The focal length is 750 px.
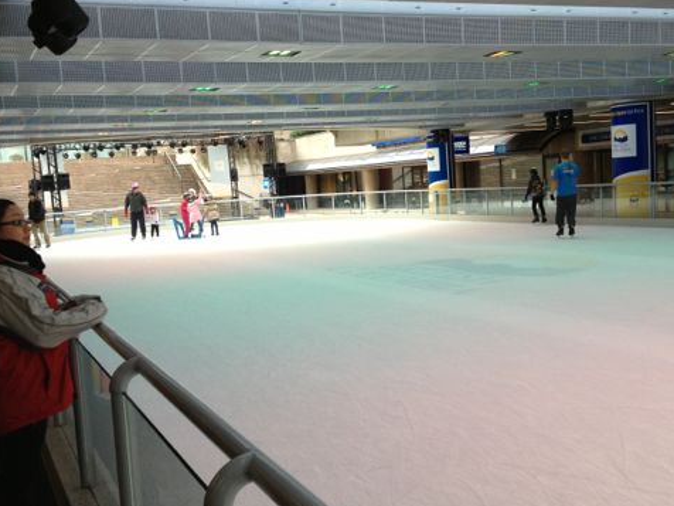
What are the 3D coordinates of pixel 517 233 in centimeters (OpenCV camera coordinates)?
(409, -45, 1685)

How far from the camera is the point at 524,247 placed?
13438 millimetres

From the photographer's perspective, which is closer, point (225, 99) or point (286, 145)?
point (225, 99)

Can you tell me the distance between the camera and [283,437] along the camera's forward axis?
4069mm

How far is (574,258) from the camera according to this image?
11231 millimetres

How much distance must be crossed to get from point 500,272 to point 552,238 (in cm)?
518

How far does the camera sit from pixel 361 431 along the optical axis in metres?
4.10

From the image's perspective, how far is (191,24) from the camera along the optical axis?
31.8 feet

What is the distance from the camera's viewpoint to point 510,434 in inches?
154

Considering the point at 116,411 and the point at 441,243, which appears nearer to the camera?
the point at 116,411

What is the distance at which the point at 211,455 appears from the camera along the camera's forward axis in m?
3.84

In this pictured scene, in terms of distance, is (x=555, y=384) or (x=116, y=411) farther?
(x=555, y=384)

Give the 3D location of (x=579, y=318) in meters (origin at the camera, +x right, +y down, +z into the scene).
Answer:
(2.23, 0.60, 6.79)

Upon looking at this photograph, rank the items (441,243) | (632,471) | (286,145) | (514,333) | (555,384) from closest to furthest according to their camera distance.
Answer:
(632,471) → (555,384) → (514,333) → (441,243) → (286,145)

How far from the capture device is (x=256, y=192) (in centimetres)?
4691

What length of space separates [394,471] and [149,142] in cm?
3809

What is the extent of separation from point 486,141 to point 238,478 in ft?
114

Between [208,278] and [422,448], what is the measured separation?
26.6 feet

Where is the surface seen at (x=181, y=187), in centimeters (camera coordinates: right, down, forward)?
(-915, -385, 4525)

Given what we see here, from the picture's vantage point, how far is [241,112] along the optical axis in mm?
20300

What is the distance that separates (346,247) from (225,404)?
432 inches

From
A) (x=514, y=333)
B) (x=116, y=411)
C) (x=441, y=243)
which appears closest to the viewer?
(x=116, y=411)

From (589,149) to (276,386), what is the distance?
2964 cm
